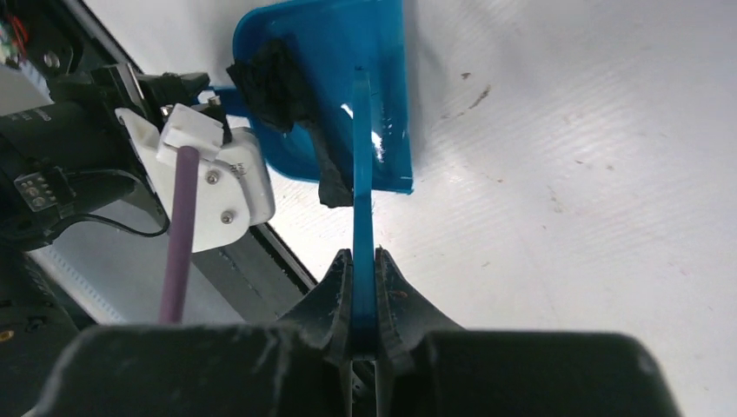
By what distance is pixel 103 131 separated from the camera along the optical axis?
18.9 centimetres

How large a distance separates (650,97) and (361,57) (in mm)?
160

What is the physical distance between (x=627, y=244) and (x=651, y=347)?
0.296 ft

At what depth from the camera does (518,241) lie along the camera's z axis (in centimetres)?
26.7

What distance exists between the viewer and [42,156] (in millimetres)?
171

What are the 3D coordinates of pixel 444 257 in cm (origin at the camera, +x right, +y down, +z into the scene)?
(6.0, 3.7, 30.1)

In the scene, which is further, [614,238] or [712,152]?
[614,238]

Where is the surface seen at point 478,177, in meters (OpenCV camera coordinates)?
(0.074, -0.023, 0.256)

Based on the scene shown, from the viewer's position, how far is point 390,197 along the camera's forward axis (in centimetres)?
29.4

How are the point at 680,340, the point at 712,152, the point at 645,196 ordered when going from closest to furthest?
the point at 712,152 < the point at 645,196 < the point at 680,340

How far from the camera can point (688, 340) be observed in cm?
25.1

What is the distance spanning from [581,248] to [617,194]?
0.147 ft

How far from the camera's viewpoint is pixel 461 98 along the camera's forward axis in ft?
0.768

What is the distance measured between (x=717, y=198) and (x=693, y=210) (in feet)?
0.040

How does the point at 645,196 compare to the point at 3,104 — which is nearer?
the point at 645,196

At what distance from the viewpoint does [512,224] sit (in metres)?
0.262

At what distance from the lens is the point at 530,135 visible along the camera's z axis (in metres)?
0.227

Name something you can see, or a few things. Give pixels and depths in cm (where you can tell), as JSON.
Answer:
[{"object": "brush handle", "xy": [362, 200]}, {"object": "scuffed white table", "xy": [591, 287], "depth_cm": 26.1}]
